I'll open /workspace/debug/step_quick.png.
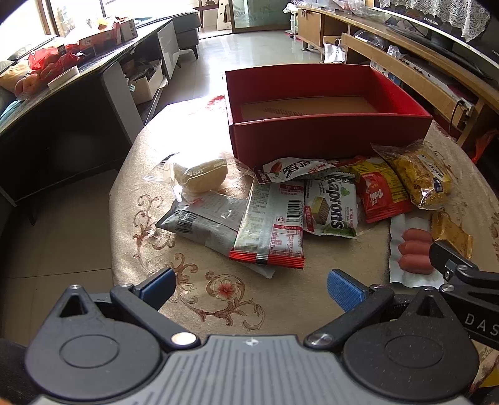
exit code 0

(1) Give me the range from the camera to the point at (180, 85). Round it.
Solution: 1.11 metres
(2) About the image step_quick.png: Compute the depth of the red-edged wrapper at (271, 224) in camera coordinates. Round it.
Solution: 0.21 metres
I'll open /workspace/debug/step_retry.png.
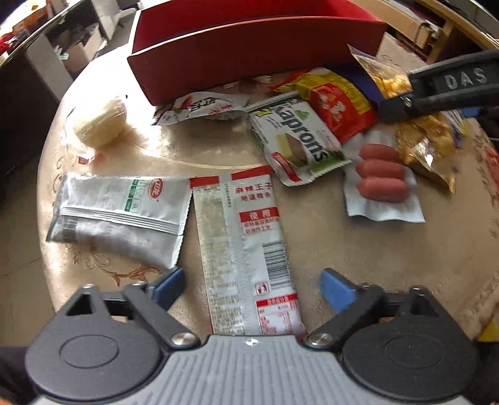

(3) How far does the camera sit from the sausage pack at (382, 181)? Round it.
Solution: 0.16 metres
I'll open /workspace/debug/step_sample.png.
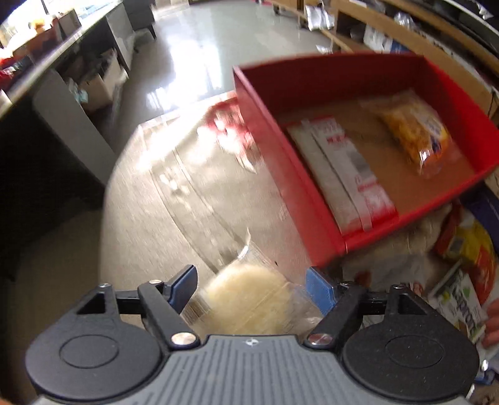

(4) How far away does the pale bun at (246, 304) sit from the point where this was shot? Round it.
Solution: 0.11 metres
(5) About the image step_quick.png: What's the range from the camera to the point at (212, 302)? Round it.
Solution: 0.20 metres
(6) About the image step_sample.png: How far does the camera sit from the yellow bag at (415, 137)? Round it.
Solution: 0.18 metres
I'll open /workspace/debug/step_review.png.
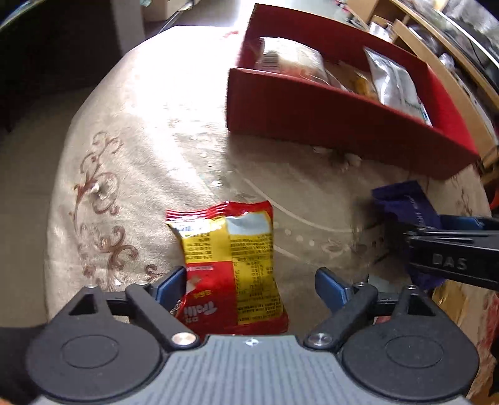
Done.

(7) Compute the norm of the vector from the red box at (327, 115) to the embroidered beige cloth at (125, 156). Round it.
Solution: 0.17 metres
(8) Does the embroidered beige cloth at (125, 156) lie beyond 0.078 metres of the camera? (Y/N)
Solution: Y
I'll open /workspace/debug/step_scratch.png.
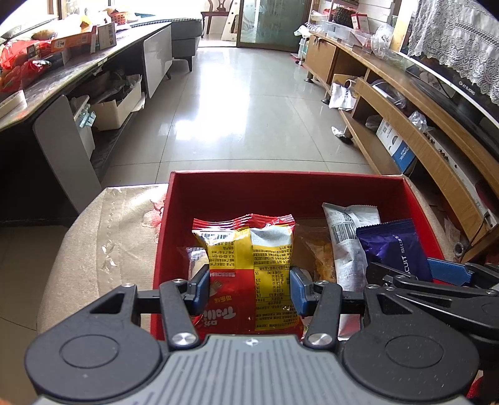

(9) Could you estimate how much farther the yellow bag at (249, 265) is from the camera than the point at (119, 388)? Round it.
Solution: 0.10 metres
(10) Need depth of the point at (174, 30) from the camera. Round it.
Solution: 1.02 metres
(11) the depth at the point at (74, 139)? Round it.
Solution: 0.34 metres
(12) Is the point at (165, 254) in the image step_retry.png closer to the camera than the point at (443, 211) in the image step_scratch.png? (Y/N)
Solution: Y
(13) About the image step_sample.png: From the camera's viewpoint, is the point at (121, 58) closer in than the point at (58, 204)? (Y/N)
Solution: N
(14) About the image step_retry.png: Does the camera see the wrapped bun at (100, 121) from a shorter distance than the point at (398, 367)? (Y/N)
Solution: N
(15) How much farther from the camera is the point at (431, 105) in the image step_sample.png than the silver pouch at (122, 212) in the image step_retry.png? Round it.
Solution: 0.07 metres
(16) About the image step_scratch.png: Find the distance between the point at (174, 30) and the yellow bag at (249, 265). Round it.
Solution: 1.53 metres
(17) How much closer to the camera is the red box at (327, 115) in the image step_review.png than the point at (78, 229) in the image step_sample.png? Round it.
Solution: 0.24 metres
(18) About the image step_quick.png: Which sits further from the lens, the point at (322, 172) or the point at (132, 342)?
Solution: the point at (322, 172)
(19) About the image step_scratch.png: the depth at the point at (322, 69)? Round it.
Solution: 1.07 metres
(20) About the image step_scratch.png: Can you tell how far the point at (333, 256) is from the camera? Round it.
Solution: 0.21 metres
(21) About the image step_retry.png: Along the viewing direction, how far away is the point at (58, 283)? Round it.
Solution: 0.15 metres
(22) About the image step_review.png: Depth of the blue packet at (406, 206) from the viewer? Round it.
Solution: 0.17 metres
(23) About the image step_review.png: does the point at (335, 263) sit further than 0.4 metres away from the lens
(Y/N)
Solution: N
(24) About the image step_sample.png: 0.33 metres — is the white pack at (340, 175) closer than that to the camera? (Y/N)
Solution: Y
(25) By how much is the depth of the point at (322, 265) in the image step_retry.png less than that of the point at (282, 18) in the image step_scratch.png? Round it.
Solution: 1.67 metres
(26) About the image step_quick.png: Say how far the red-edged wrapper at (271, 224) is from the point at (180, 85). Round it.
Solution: 1.24 metres
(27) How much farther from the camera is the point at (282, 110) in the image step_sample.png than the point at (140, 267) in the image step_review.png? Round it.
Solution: 0.08 metres
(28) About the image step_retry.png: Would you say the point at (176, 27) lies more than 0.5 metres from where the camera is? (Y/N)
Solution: N
